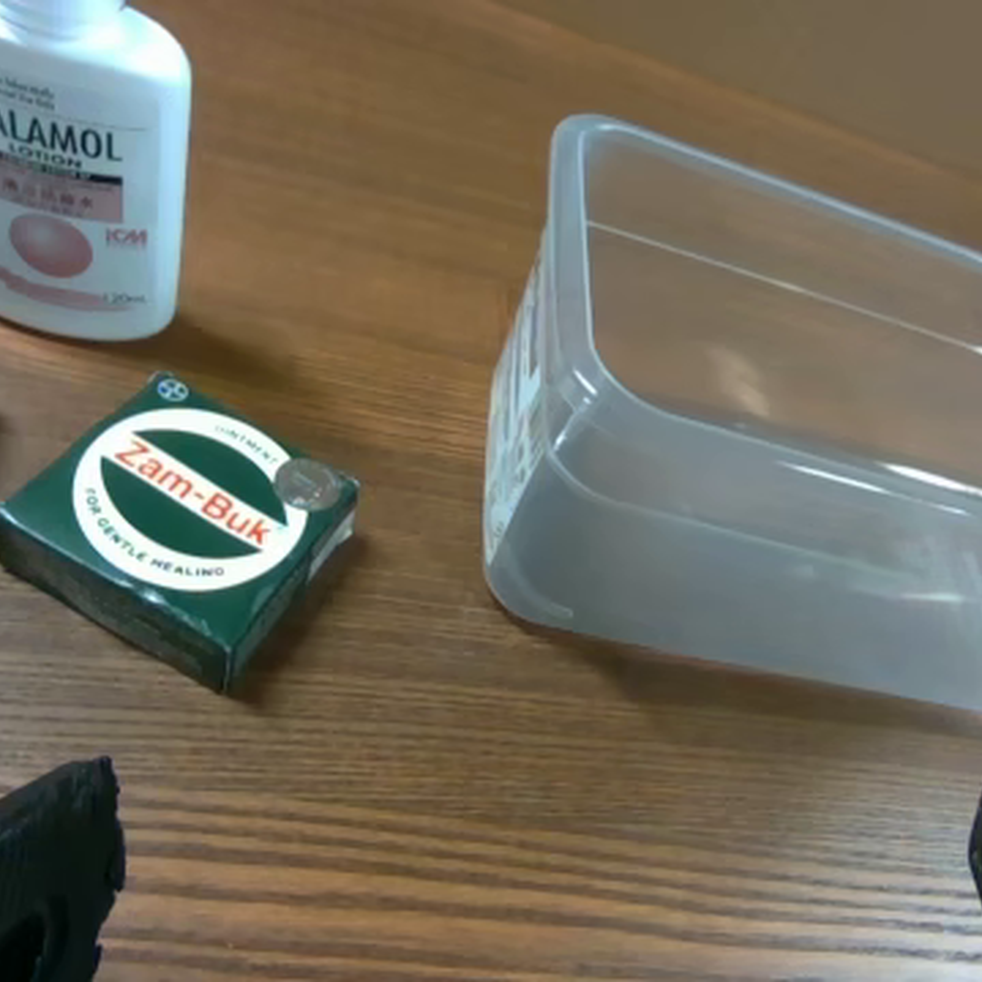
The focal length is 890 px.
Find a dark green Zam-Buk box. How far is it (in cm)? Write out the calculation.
Position in the image: (178, 527)
Edge pixels: (108, 629), (234, 415)
Span in pixels = √((234 − 108)² + (629 − 415)²) = 248 px
Physical span ≈ 6.4 cm
Distance = focal length × physical span / span in pixels = 890 × 6.4 / 248 = 23.0 cm
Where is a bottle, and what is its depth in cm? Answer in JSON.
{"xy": [55, 80], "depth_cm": 20.8}
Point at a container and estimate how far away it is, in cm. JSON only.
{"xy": [833, 478], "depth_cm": 20.3}
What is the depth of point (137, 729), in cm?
20.8
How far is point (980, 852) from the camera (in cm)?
9.4
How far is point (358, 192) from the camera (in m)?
0.372
